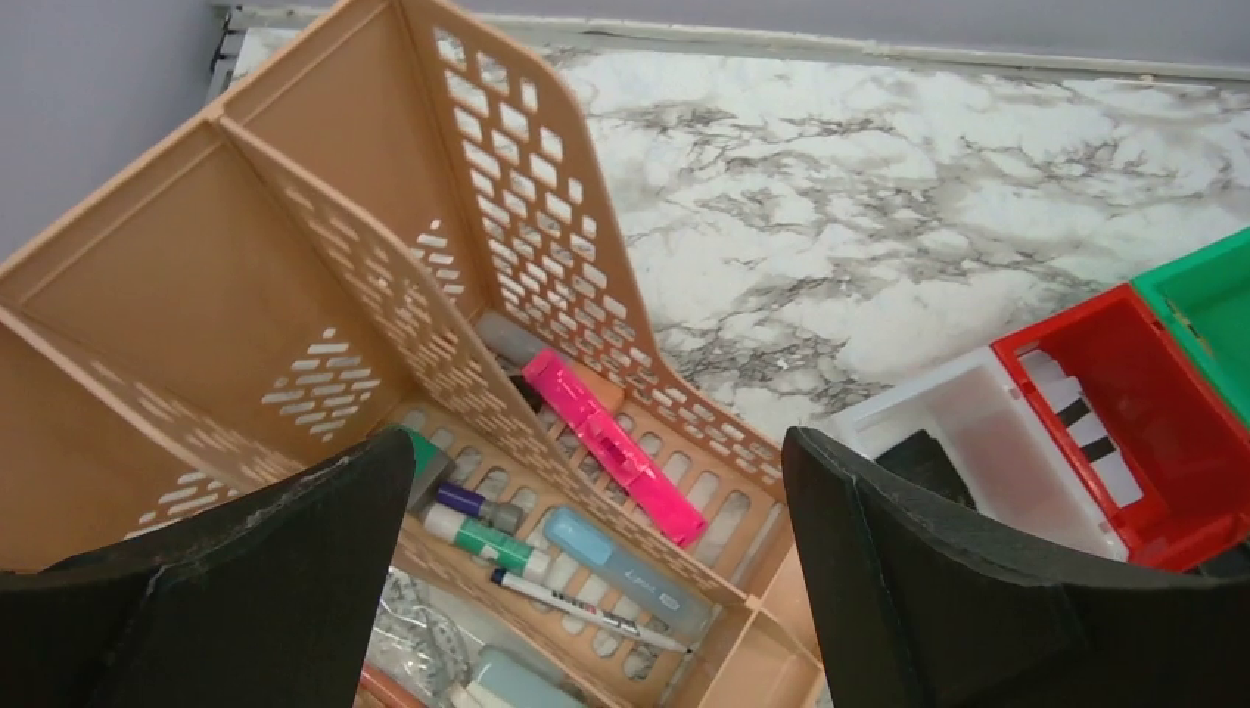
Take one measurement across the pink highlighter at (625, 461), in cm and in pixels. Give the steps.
True span ≈ 16.0 cm
Endpoints: (533, 357), (695, 540)
Span in the image = √((695 − 533)² + (540 − 357)²) = 244 px
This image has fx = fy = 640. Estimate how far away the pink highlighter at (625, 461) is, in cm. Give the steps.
Distance from the camera = focal length × true span / span in the image = 640 × 16.0 / 244 = 42.0 cm
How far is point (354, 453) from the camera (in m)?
0.121
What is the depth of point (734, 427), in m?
0.376
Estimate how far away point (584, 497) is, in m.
0.382
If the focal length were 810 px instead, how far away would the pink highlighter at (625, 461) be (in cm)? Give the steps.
Distance from the camera = focal length × true span / span in the image = 810 × 16.0 / 244 = 53.1 cm
